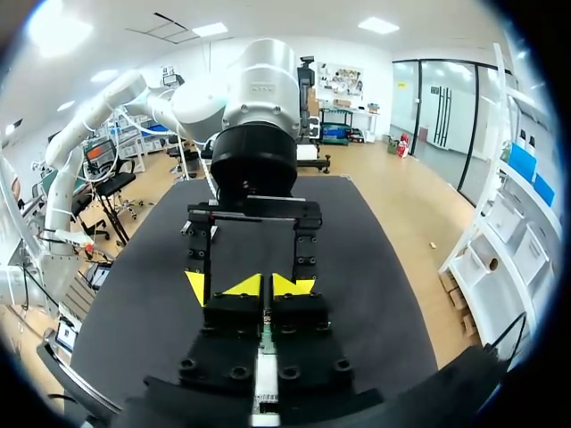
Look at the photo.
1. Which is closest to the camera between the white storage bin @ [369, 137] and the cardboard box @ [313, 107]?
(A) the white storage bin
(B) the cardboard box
B
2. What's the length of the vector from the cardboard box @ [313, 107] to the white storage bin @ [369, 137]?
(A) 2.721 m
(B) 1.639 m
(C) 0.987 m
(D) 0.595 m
B
